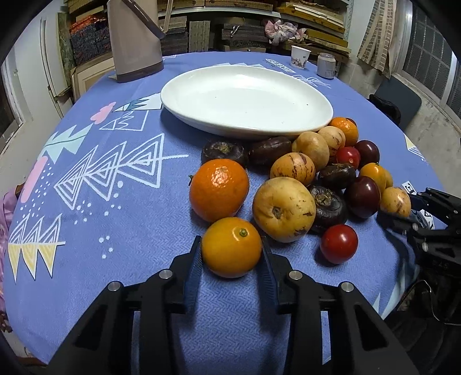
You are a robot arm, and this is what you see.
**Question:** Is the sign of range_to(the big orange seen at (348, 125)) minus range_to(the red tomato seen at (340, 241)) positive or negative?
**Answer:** Positive

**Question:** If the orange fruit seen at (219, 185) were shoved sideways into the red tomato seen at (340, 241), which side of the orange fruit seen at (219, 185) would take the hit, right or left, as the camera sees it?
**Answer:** Right

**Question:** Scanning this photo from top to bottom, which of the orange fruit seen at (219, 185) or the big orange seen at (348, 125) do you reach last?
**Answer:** The orange fruit

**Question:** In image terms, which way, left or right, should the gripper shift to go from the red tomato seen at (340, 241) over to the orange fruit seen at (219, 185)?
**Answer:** Left

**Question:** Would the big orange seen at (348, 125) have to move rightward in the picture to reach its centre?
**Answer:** No

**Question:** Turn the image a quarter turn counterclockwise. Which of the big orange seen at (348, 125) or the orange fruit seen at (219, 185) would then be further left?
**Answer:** The big orange

